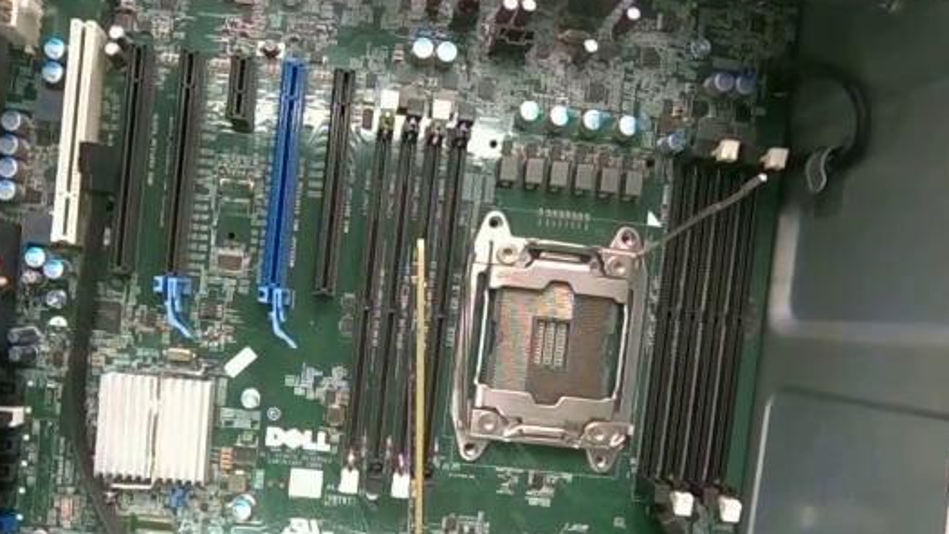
In reality, the heatsink seen at x=156, y=428 is 4.5 cm wide.
In the real scene, the motherboard seen at x=237, y=316 and the empty CPU socket seen at x=554, y=336 are separated by 13.2 cm, point to point.
